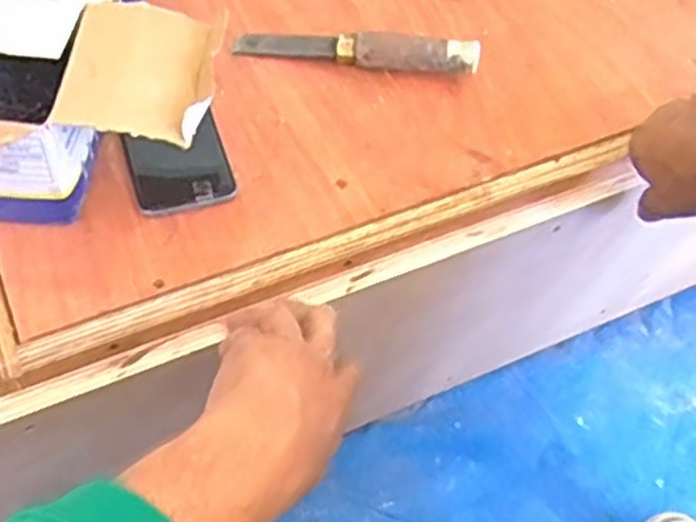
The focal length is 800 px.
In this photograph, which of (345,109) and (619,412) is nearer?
(345,109)

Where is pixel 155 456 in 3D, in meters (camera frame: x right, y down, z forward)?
(-0.086, 0.088, 0.354)

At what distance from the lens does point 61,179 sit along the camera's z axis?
52.5 cm

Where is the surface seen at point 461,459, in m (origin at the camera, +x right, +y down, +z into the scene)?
(0.117, 0.207, 0.848)

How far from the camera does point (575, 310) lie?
88.8 cm

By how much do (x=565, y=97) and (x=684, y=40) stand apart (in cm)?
14.1

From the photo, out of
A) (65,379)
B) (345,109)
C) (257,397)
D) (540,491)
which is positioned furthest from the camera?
(540,491)

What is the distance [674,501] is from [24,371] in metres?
0.659

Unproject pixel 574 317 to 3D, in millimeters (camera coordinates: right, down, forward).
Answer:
(248, 62, 904)

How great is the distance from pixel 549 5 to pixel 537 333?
1.120ft

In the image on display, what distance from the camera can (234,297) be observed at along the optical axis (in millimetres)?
551

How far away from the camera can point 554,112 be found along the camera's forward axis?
669 millimetres

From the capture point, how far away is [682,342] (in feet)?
3.049

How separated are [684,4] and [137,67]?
525 millimetres

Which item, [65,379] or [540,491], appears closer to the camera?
[65,379]

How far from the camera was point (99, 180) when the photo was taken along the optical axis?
23.16 inches

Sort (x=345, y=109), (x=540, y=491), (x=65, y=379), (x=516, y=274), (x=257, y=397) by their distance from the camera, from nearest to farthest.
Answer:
(x=257, y=397)
(x=65, y=379)
(x=345, y=109)
(x=516, y=274)
(x=540, y=491)

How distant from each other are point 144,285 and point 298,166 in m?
0.153

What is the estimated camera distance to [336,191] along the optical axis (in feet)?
1.990

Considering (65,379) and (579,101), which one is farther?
(579,101)

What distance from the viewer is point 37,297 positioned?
52.9 cm

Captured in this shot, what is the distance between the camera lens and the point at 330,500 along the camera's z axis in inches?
31.47

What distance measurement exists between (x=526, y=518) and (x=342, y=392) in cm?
42.8
